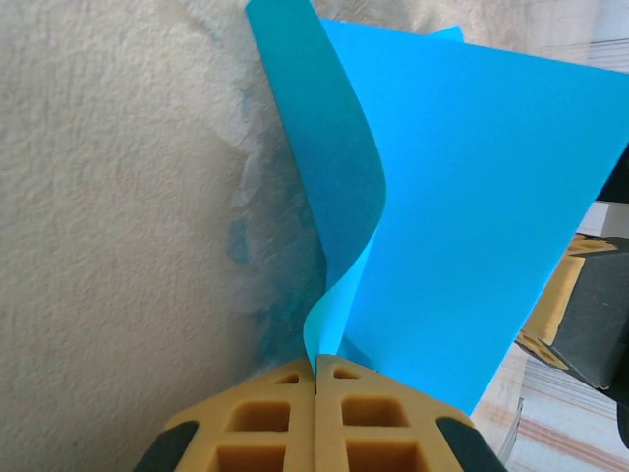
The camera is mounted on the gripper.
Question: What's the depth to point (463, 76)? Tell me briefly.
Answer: Roughly 8.8 cm.

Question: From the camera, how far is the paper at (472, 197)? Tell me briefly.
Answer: 9.4 cm or so.

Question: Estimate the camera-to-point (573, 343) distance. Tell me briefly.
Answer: It's roughly 14.7 cm from the lens.

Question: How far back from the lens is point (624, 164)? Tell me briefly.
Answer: Maybe 18.3 cm.

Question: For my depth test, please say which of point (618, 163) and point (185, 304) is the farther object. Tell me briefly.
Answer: That's point (618, 163).

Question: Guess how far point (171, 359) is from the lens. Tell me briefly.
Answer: I'd say 7.9 cm.

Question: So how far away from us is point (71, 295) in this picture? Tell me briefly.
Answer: Approximately 6.1 cm.

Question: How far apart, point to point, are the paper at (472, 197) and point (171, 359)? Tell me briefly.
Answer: Somewhere around 7.8 cm.

